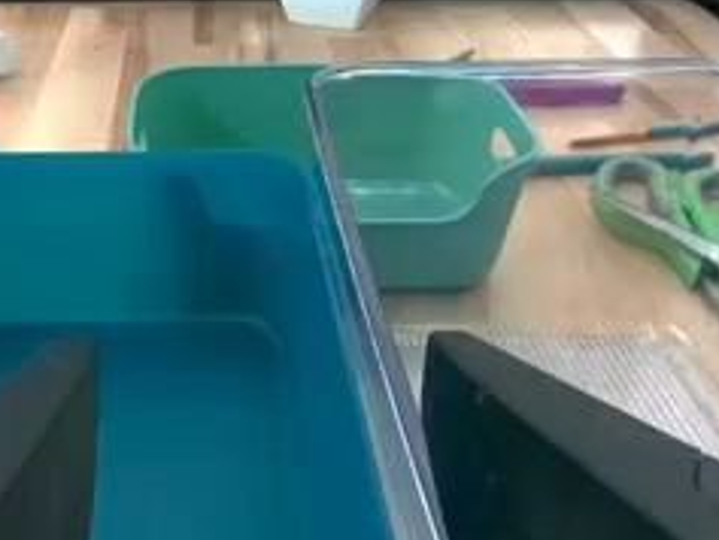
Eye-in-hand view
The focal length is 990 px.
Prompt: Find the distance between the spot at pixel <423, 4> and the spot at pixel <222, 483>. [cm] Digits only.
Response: 49.6

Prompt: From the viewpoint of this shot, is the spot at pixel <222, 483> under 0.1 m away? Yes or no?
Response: no

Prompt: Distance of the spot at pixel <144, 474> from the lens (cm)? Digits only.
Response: 30.1

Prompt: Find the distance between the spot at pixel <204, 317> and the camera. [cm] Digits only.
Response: 36.8

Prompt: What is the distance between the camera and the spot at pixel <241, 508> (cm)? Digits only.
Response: 29.4

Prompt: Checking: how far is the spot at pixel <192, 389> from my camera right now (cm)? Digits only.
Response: 33.7

